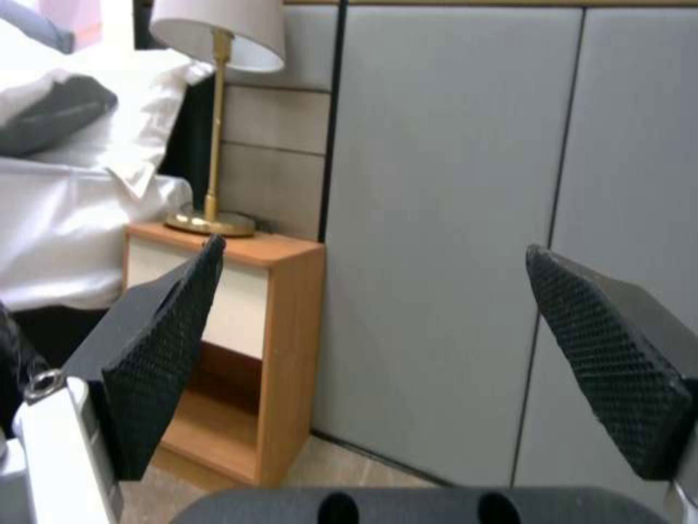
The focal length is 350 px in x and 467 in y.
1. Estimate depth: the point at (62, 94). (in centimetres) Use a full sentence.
The distance between the lens and the point at (62, 94) is 71.5 centimetres.
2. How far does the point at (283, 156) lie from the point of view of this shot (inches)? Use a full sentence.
The camera is separated from the point at (283, 156) by 37.3 inches.
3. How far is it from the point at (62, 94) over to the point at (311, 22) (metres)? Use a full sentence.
The point at (62, 94) and the point at (311, 22) sit about 0.555 metres from each other.
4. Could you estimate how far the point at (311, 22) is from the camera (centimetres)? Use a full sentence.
Looking through the camera, the point at (311, 22) is about 89.8 centimetres away.
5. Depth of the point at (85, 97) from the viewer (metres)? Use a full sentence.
In this image, the depth of the point at (85, 97) is roughly 0.763 metres.
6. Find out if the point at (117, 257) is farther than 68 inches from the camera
no
